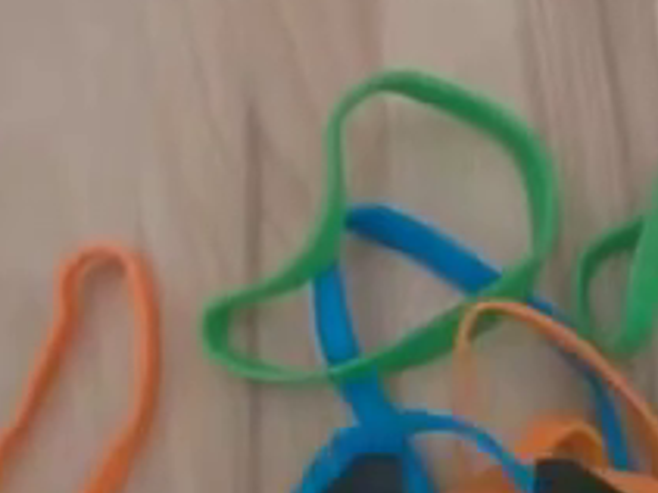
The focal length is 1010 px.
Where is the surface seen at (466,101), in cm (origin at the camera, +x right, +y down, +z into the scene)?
(2.3, -2.4, 17.1)

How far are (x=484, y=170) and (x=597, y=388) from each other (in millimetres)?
41

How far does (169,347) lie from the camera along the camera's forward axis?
0.587ft

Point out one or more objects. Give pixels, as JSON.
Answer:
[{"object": "lone orange band", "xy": [54, 469]}]

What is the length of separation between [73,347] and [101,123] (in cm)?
4.2

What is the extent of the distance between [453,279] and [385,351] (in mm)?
16

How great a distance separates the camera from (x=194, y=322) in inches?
7.03

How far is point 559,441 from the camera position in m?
0.15

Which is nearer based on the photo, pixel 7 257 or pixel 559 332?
pixel 559 332

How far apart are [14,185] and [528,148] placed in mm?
96

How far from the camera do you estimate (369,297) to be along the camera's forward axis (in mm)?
171

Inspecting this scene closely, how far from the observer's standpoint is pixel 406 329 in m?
0.17

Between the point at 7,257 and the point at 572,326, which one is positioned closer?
the point at 572,326

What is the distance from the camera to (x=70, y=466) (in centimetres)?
17.9

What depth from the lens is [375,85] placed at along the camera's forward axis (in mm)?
177

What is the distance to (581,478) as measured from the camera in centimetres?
9.6

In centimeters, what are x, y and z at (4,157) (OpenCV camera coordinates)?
(-6.1, -1.6, 19.7)
